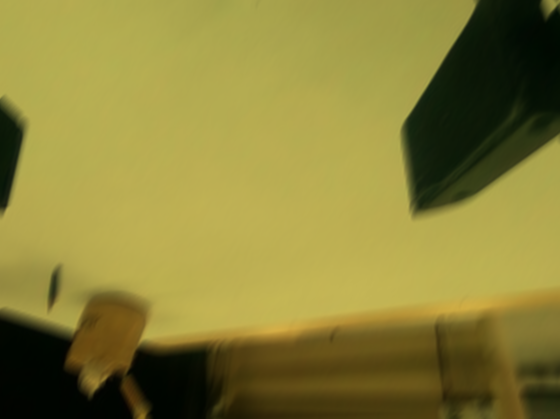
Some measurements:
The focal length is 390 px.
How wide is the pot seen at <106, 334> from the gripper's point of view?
7.5 centimetres

